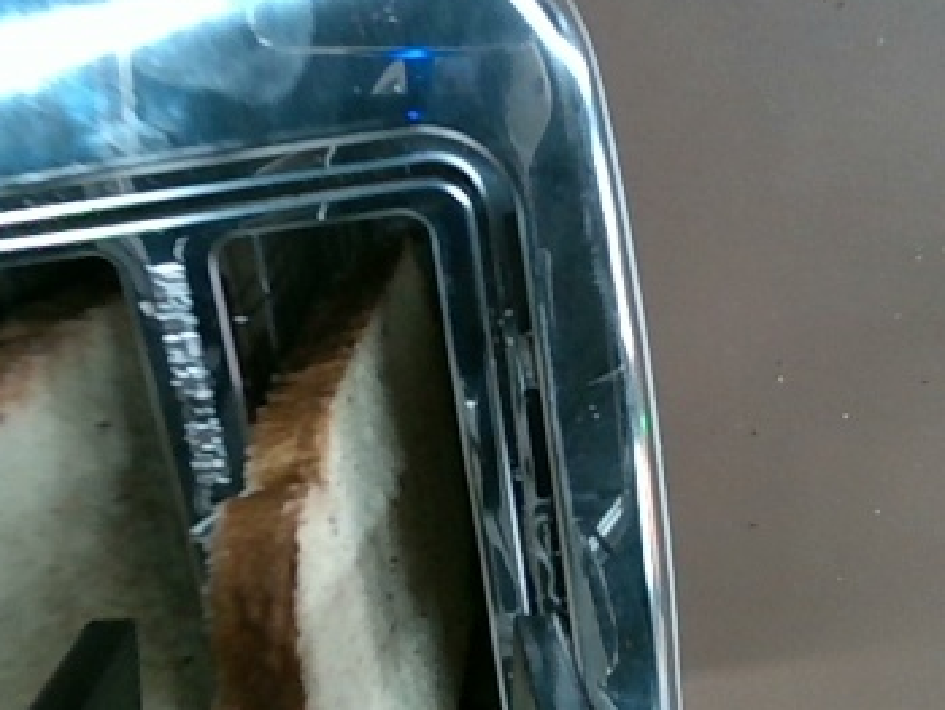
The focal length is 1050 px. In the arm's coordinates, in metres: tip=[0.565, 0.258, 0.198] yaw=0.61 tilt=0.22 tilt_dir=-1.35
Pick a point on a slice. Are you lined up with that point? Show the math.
Slice: at (344, 546)
Spot straight below the gripper: (326, 668)
Error right in the picture ≈ 0.002 m
Error up in the picture ≈ 0.017 m
Picture right, in the arm's axes = (cos(yaw), sin(yaw)) = (cos(0.61), sin(0.61)) = (0.820, 0.573)
Picture up, in the arm's axes = (-sin(yaw), cos(yaw)) = (-0.573, 0.820)
Move = error right · picture right + error up · picture up = 0.002 · (0.820, 0.573) + 0.017 · (-0.573, 0.820) = (-0.008, 0.015) m
Target = tip + move = (0.565, 0.258) + (-0.008, 0.015) = (0.557, 0.273) m
Length of the move = √((-0.008)² + 0.015²) = 0.017 m
Lined up (within 0.02 m)? 0.017 < 0.02, so yes
